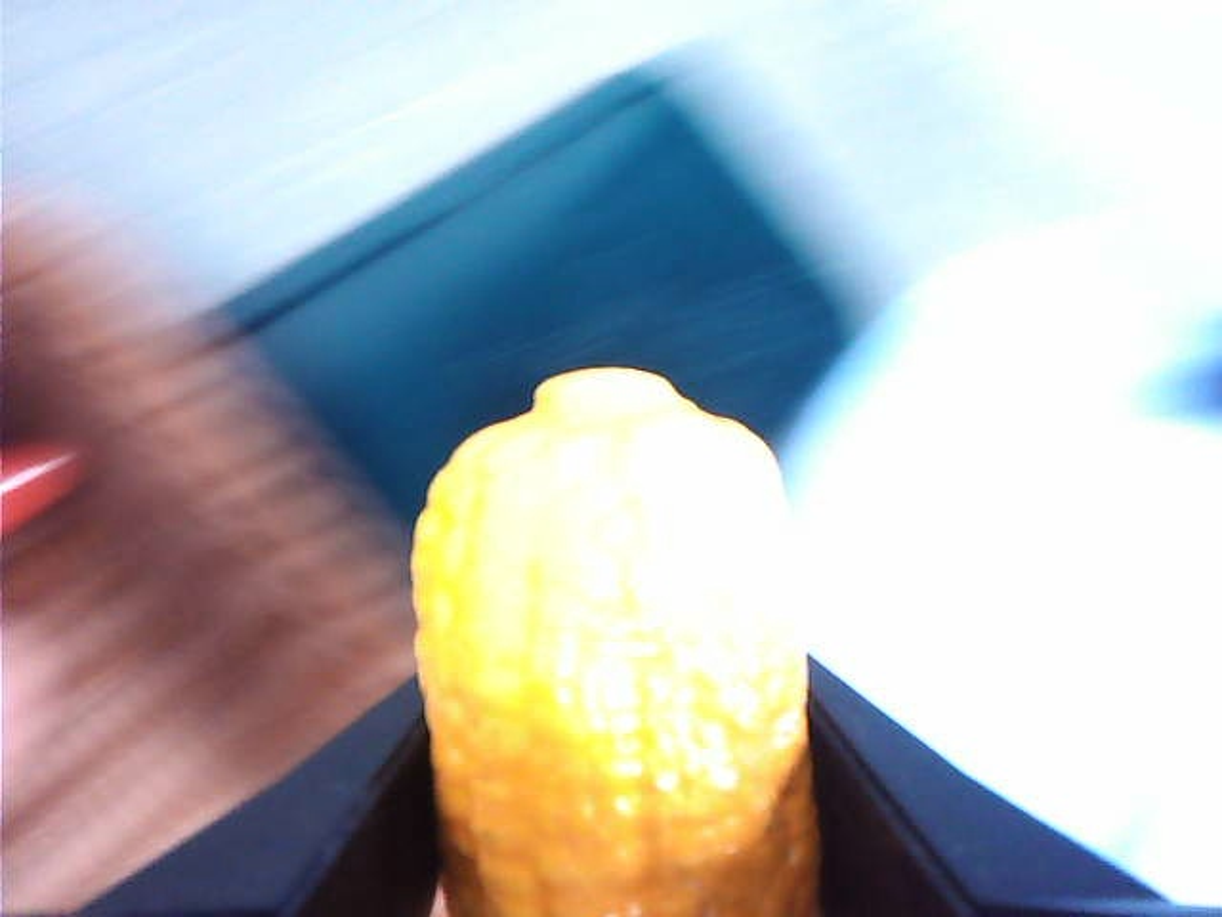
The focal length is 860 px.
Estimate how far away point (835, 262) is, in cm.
41.3
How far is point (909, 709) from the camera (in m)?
0.352
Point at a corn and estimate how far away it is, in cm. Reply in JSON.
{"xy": [611, 652], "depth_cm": 7.9}
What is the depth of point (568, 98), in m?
0.376
